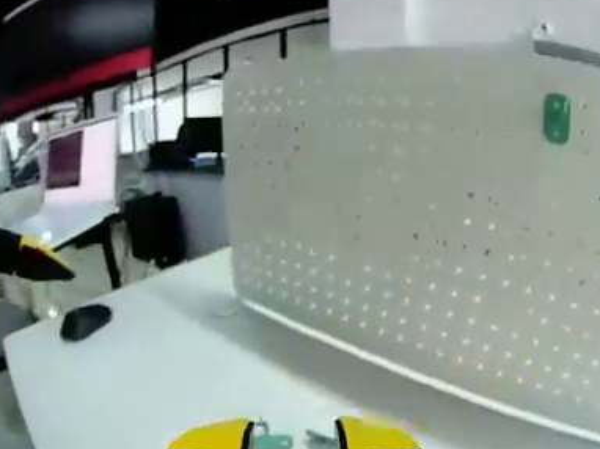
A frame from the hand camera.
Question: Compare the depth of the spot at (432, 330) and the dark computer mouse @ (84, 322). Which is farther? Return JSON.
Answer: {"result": "dark computer mouse @ (84, 322)"}

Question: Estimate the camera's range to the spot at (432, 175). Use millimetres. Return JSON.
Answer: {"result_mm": 300}

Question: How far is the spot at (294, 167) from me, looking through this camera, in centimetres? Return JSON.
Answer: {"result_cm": 40.5}

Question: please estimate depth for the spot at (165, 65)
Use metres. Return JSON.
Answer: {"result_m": 5.069}

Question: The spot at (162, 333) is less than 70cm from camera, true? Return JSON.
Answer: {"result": true}

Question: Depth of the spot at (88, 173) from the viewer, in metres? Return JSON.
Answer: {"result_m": 0.729}

